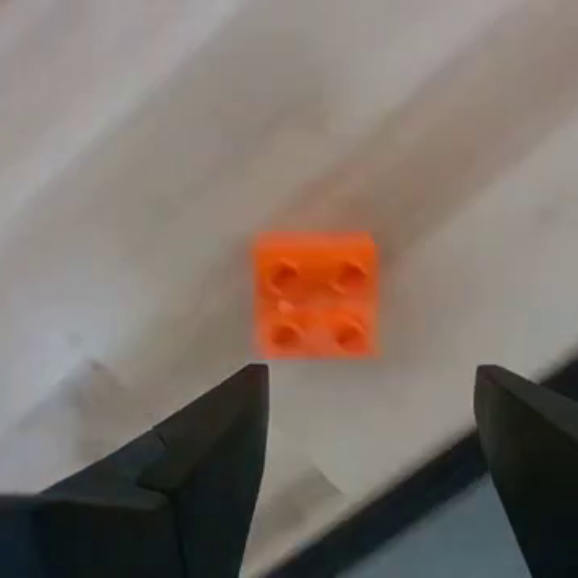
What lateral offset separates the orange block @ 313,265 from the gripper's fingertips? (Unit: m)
left: 0.014 m

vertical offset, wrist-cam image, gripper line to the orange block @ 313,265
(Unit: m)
up: 0.018 m

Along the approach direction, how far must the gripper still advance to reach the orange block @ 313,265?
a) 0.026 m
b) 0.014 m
a)

